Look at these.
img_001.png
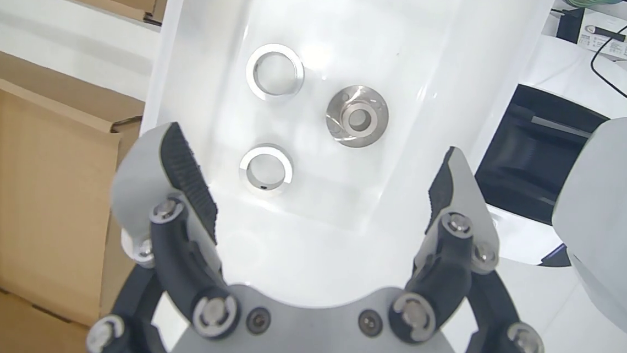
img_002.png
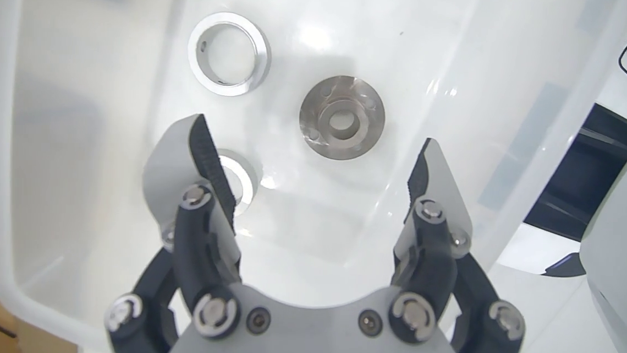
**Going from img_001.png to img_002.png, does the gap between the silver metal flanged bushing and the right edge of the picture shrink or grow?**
grow

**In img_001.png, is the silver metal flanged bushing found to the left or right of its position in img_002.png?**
right

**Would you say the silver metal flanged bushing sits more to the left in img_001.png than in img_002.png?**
no

